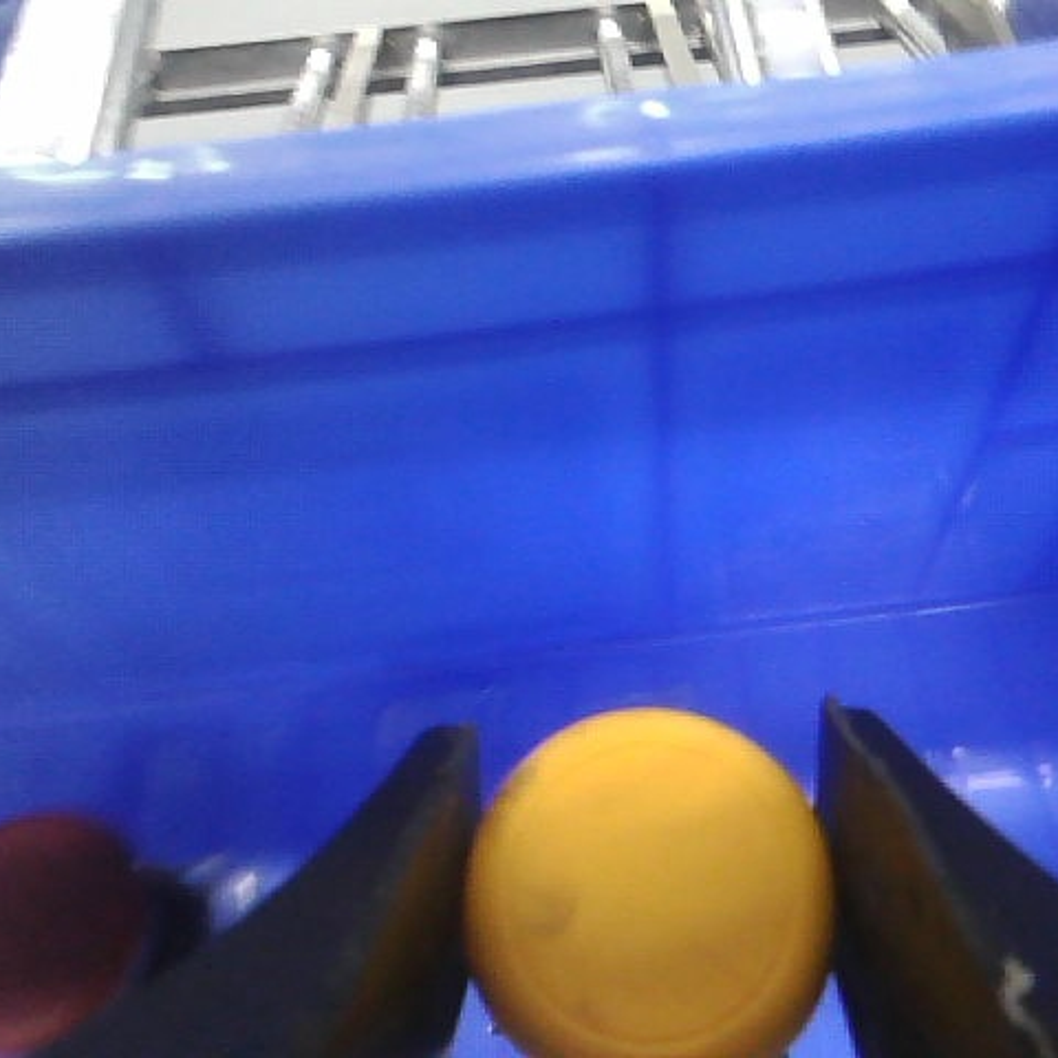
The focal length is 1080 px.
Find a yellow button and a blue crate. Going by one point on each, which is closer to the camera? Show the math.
Yellow button: at (651, 909), depth ≈ 9.8 cm
Blue crate: at (907, 391), depth ≈ 19.3 cm
Compare the depths: 9.8 < 19.3
Answer: yellow button
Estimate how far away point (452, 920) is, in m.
0.10
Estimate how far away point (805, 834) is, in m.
0.10
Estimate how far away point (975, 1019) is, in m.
0.07
